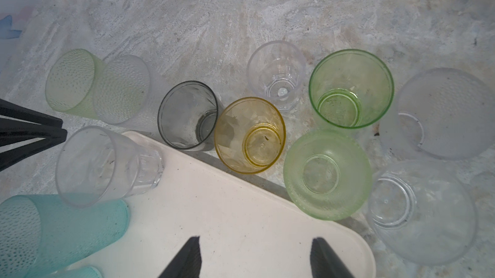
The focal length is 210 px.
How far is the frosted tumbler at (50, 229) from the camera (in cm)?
21.0
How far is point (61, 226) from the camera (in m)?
0.212
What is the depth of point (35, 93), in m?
0.411
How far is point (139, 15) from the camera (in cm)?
38.6
